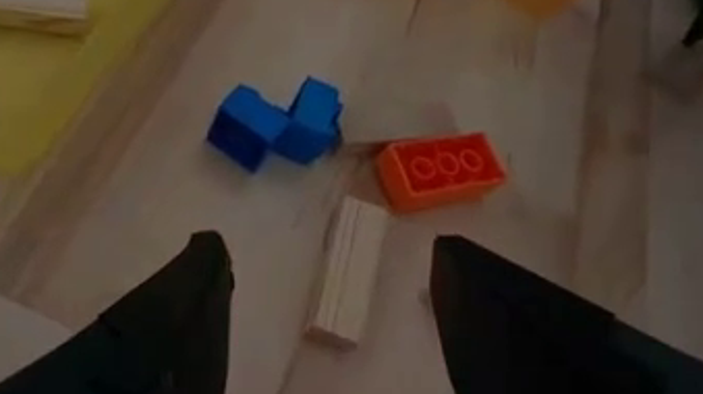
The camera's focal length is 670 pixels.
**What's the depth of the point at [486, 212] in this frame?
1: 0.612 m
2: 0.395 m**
2

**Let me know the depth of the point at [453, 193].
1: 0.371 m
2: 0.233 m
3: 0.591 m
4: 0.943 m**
1

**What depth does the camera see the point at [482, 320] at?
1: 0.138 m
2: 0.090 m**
2

